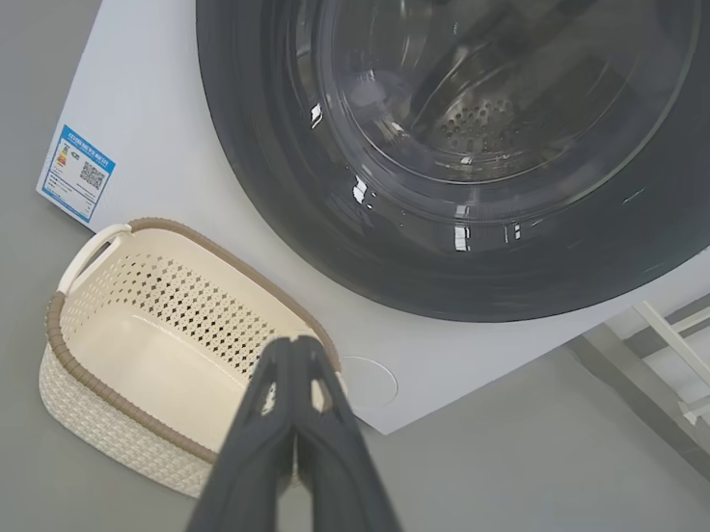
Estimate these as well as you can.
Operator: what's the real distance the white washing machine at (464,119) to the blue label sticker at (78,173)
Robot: 17.0 inches
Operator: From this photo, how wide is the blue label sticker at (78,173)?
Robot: 2.7 inches
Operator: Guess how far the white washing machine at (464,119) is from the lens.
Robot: 16.9 inches
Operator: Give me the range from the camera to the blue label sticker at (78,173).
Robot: 21.8 inches
